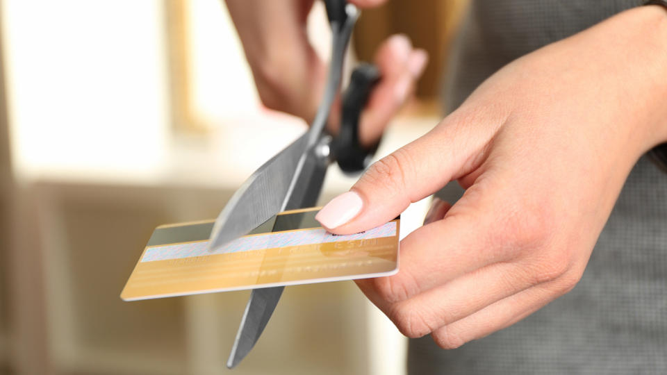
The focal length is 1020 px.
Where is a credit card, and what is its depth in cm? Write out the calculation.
Location: (260, 257)
Endpoints: (135, 268), (397, 245)
Span in pixels = √((397 - 135)² + (268 - 245)²) = 263 px
Actual span ≈ 8.0 cm
Distance = focal length × actual span / span in pixels = 1020 × 8.0 / 263 = 31.0 cm
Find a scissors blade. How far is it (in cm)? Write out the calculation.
Location: (273, 294)
Endpoints: (231, 367), (325, 136)
Span in pixels = √((325 - 231)² + (367 - 136)²) = 249 px
Actual span ≈ 8.0 cm
Distance = focal length × actual span / span in pixels = 1020 × 8.0 / 249 = 32.8 cm
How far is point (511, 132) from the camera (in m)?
0.317
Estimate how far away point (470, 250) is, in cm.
30.8
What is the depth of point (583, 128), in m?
0.319
